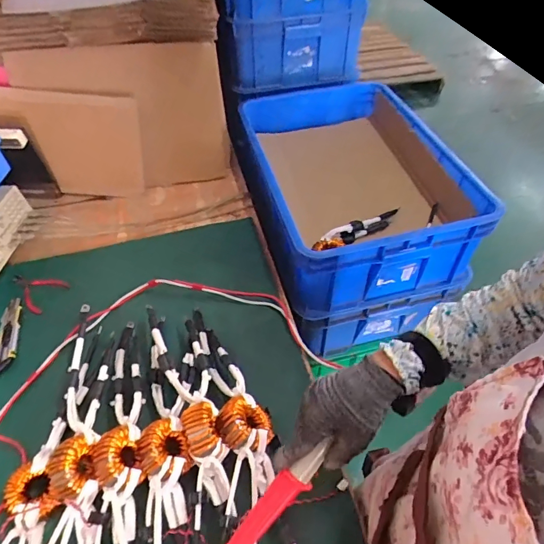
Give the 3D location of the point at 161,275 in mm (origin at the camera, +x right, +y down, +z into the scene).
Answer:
(-225, 7, 848)

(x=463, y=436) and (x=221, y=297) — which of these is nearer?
(x=463, y=436)

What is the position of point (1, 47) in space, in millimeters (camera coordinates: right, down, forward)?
(-560, -464, 857)

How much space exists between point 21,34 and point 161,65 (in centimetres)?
28.3

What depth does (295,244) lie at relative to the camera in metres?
0.716

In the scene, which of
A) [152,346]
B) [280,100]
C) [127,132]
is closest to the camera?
[152,346]

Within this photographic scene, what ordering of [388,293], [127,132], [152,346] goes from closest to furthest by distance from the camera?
[152,346], [388,293], [127,132]

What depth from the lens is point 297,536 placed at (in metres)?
0.527

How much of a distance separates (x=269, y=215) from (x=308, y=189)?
0.486m

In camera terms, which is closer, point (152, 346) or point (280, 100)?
point (152, 346)

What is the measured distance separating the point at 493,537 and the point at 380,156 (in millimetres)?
1200

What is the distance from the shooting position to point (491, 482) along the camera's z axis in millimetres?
228

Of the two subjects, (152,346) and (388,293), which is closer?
(152,346)

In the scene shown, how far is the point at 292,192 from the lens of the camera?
1374 millimetres

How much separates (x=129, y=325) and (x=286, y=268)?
1.046 feet

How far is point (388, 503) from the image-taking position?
405mm

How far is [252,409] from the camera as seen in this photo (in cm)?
59.6

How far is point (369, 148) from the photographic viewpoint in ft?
4.110

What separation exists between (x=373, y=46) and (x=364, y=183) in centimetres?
156.4

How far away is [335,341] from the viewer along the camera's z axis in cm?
96.2

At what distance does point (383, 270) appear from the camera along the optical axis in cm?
80.3

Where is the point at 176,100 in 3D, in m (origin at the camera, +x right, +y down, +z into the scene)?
(-0.221, -0.397, 0.957)

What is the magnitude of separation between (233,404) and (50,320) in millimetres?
424
